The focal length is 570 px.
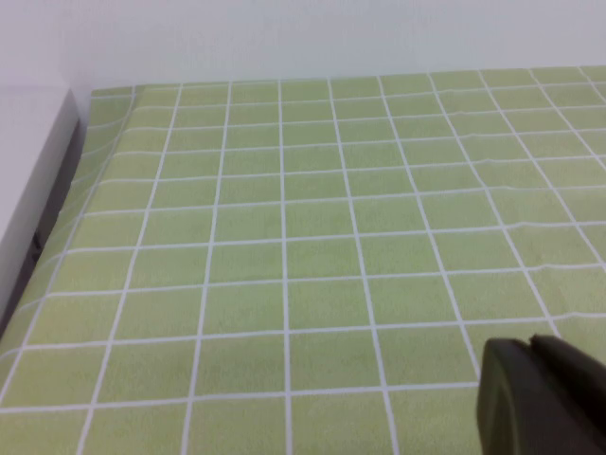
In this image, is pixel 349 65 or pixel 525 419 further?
pixel 349 65

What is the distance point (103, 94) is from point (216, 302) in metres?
0.32

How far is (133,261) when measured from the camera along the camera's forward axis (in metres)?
0.37

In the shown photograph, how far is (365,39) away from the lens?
54.1cm

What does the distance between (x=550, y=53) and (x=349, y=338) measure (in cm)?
39.3

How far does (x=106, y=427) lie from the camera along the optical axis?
0.28 meters

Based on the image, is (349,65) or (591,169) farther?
(349,65)

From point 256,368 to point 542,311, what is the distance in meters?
0.16

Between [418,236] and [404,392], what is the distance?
0.411ft

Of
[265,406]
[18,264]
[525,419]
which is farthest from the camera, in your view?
[18,264]

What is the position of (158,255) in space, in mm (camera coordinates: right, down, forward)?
(-95, 15, 374)

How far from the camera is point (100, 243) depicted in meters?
0.38

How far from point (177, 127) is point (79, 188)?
10.4 cm

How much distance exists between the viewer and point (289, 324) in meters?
0.32

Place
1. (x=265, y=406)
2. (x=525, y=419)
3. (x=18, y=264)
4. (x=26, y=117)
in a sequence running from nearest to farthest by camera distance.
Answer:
(x=525, y=419) < (x=265, y=406) < (x=18, y=264) < (x=26, y=117)

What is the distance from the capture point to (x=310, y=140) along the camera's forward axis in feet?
1.59

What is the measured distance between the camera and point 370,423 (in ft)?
0.90

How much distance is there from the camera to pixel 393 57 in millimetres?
554

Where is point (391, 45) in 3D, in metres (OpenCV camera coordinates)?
(0.082, -0.177, 0.546)

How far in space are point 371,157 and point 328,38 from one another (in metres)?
0.15

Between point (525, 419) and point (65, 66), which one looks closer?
point (525, 419)

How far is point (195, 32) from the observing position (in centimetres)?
53.4

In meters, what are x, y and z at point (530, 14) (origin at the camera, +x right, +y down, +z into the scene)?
(0.206, -0.199, 0.529)
